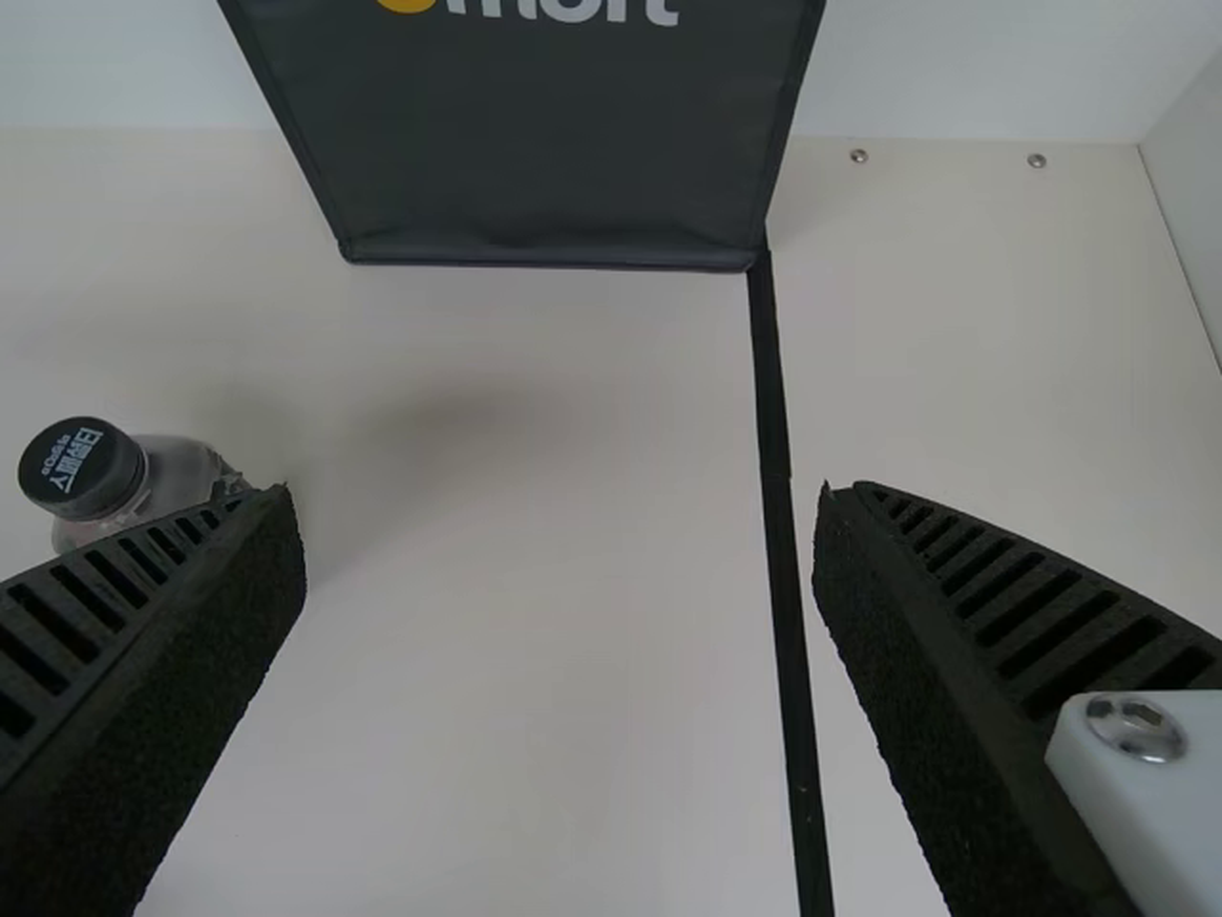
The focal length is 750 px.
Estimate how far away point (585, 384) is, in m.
0.494
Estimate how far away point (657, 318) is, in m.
0.517
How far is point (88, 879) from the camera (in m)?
0.066
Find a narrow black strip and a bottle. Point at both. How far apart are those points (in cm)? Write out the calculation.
Narrow black strip: pixel (766, 339), depth ≈ 51.2 cm
Bottle: pixel (100, 478), depth ≈ 28.6 cm
Difference in the image plane ≈ 31.5 cm
Depth difference = 51.2 - 28.6 = 22.6 cm
Straight-line distance = √(difference in the image plane² + depth difference²) = √(31.5² + 22.6²) = 38.8 cm
